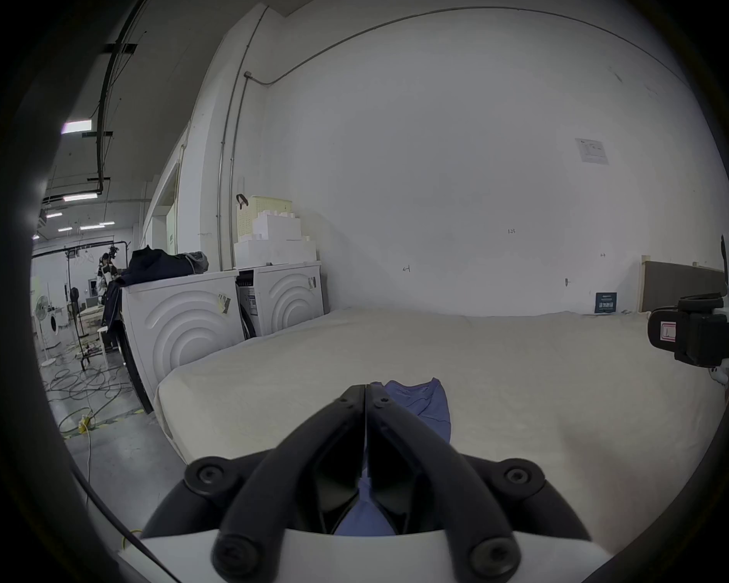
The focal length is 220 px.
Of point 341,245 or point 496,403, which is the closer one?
point 496,403

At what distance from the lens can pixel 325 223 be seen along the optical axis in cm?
158.2

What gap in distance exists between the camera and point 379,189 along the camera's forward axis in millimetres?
1332

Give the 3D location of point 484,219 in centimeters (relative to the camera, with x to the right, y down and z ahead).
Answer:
(67.5, -40.3, 106.6)

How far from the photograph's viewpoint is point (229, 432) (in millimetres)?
342

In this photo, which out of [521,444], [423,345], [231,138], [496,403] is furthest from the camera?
[231,138]

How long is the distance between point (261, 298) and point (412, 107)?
1.534 metres

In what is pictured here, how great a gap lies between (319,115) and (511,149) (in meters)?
1.505

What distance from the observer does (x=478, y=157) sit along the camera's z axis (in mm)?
1001

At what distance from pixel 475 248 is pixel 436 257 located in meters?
0.237

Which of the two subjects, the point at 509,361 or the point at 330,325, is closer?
the point at 509,361

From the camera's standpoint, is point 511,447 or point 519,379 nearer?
point 511,447

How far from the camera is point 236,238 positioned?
68.92 inches

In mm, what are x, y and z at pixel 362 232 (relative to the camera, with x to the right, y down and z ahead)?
(-11, -403, 1446)

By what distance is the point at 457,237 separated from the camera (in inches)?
45.69

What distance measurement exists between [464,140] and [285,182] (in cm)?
149.2

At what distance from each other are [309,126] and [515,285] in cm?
198.5

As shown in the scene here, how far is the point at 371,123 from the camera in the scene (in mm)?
1258

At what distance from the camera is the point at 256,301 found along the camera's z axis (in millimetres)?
1036

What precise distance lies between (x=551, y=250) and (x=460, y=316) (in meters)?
0.658

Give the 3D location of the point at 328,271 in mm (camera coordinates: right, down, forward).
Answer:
(-275, -152, 1636)

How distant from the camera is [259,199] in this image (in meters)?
1.291

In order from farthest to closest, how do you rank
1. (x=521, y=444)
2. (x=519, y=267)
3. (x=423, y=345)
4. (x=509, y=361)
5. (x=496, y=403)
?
(x=519, y=267)
(x=423, y=345)
(x=509, y=361)
(x=496, y=403)
(x=521, y=444)
